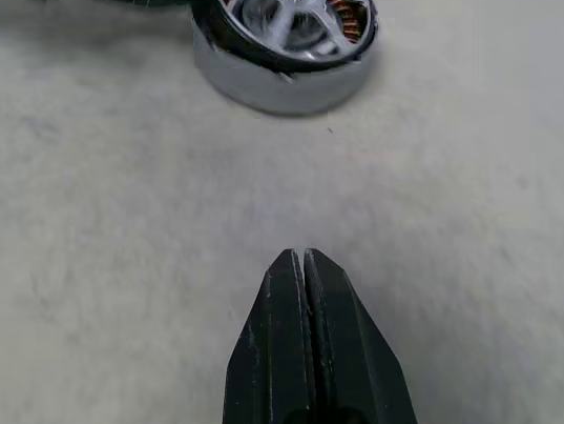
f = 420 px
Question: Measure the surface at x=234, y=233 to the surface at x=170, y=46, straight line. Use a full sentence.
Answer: distance from the surface at x=234, y=233 to the surface at x=170, y=46 is roughly 4.0 inches

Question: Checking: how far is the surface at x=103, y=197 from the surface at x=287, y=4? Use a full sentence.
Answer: The 3D distance between the surface at x=103, y=197 and the surface at x=287, y=4 comes to 4.5 inches.

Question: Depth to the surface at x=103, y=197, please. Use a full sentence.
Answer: The surface at x=103, y=197 is at a depth of 6.2 inches.

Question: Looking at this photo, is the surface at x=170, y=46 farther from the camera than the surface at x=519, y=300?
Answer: yes

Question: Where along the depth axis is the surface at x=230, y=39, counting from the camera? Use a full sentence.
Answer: The range from the camera to the surface at x=230, y=39 is 6.8 inches.

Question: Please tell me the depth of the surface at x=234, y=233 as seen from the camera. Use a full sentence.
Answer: In camera coordinates, the surface at x=234, y=233 has a depth of 6.3 inches.

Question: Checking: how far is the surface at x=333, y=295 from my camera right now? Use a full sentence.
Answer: The surface at x=333, y=295 has a depth from the camera of 3.1 inches.

